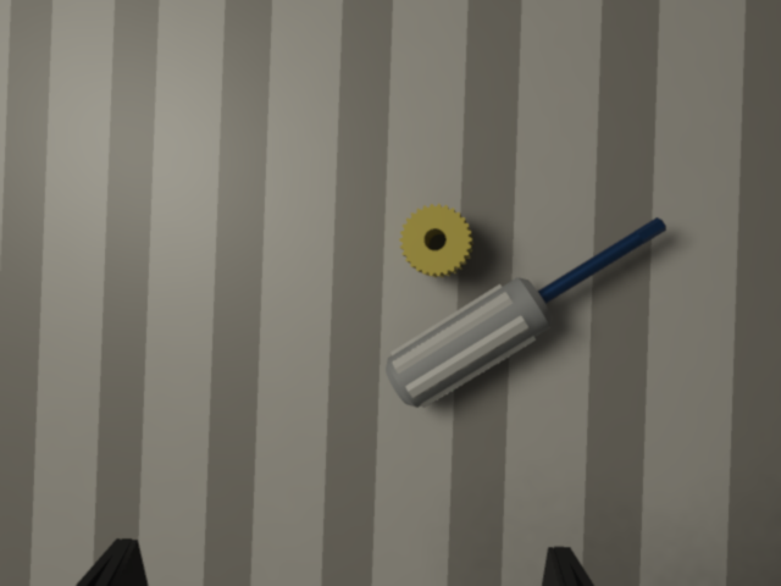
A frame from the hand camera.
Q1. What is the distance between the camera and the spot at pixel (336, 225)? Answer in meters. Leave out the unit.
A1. 0.26

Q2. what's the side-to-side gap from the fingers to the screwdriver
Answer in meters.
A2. right: 0.05

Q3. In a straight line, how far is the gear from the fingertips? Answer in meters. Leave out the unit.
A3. 0.14

